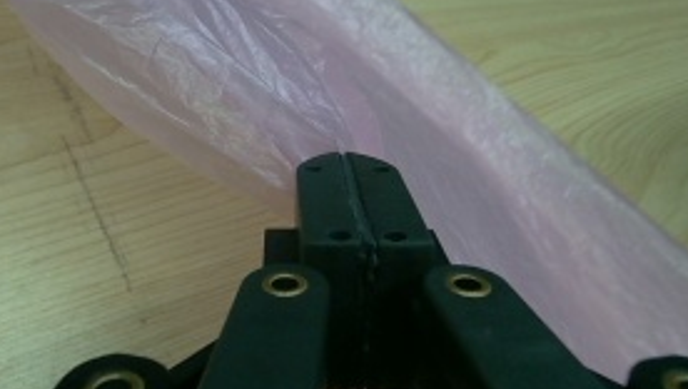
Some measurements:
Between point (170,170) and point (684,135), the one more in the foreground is point (170,170).
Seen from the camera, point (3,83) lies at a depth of 185 mm.
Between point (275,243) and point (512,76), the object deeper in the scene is point (512,76).
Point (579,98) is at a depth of 323 mm.
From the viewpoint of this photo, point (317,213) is 94 mm away.
